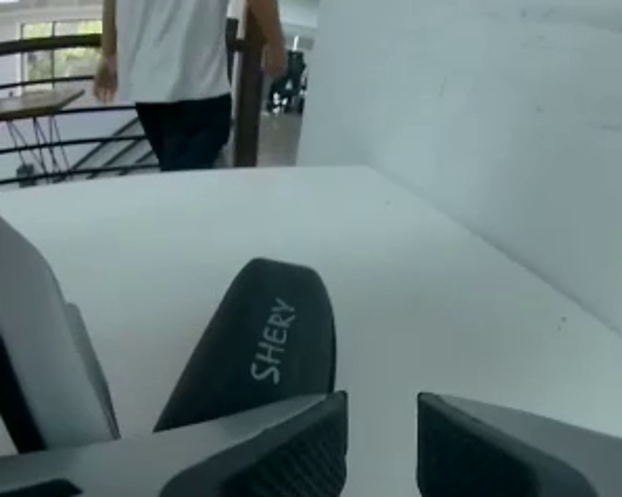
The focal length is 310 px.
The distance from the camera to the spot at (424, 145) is 0.446 metres.
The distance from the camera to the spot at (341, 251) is 0.316 metres.
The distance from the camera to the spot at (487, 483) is 0.062 metres.
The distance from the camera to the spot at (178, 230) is 0.328 metres.
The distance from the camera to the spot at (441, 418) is 0.086 metres.
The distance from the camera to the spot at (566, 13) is 0.213 metres.
